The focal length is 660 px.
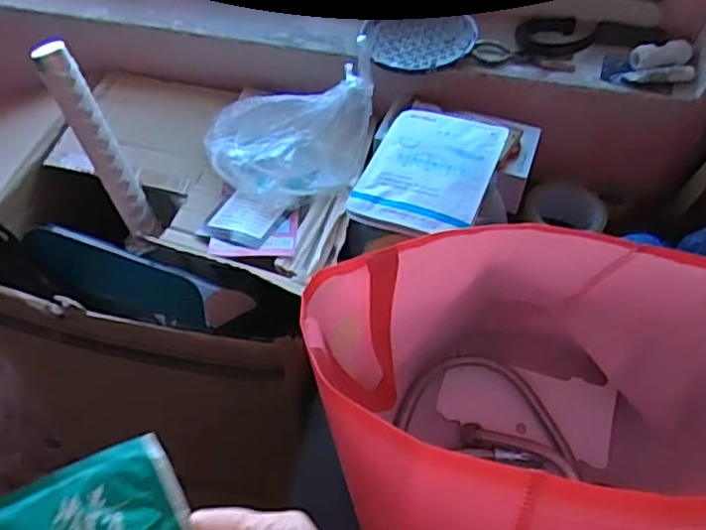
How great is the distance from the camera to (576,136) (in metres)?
0.84

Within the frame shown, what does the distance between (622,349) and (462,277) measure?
0.637 feet

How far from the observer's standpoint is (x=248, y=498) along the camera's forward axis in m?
0.82

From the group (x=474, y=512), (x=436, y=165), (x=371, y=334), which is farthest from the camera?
(x=436, y=165)

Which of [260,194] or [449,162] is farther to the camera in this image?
[260,194]

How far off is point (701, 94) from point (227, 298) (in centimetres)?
61.2

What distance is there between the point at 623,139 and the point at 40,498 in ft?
2.55

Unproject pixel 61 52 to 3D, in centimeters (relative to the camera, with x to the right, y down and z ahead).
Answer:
(-29.4, -21.5, 66.8)

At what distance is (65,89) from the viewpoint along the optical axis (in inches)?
26.81

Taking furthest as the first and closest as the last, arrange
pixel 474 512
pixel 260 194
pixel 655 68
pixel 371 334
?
pixel 655 68 > pixel 260 194 > pixel 371 334 > pixel 474 512

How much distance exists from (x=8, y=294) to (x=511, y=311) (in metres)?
0.52

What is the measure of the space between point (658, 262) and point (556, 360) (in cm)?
20.0

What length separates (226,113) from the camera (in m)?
0.77

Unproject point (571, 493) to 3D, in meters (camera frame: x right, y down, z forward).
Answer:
(0.126, 0.132, 0.381)

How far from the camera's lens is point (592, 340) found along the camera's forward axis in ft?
2.18

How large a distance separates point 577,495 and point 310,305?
8.71 inches

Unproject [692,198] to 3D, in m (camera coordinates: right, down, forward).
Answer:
(0.401, -0.078, 0.781)

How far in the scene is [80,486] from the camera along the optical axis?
1.002 feet

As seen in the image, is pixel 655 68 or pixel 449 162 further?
pixel 655 68

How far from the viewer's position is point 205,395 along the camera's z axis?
823 millimetres

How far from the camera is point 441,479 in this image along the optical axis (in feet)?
1.32

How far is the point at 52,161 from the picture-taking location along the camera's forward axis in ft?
2.65

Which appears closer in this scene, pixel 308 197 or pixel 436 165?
pixel 436 165
